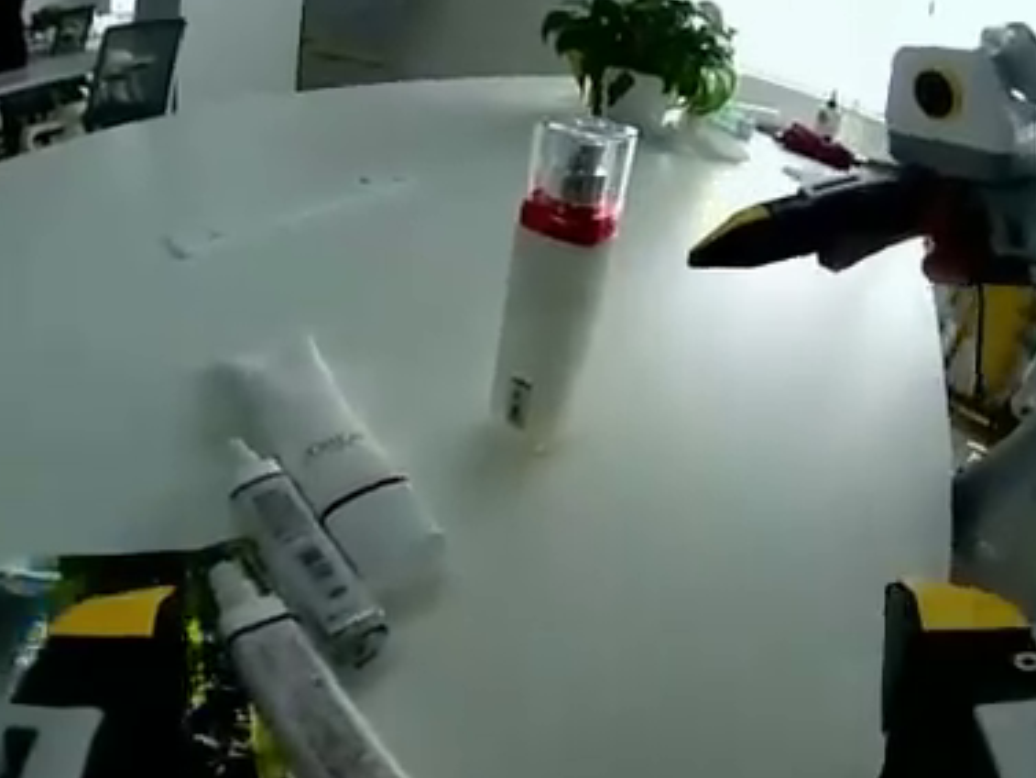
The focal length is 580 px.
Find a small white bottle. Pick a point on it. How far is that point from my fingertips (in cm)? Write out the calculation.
Where the fingertips would meet: pixel (532, 553), depth ≈ 12.4 cm
Small white bottle: pixel (578, 177), depth ≈ 23.5 cm
Forward = object depth − fingertip depth = 23.5 − 12.4 = 11.1 cm
Right of the fingertips ≈ 1.7 cm
Down from the fingertips ≈ -11.4 cm
Total distance = √(forward² + right² + down²) = √(11.1² + 1.7² + (-11.4)²) = 16.0 cm
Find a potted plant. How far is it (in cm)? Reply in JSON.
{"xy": [647, 53], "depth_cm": 97.0}
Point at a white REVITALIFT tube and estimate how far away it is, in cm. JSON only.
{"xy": [303, 419], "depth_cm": 25.5}
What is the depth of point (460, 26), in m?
2.781
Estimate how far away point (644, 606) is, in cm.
22.5
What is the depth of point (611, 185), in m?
0.242
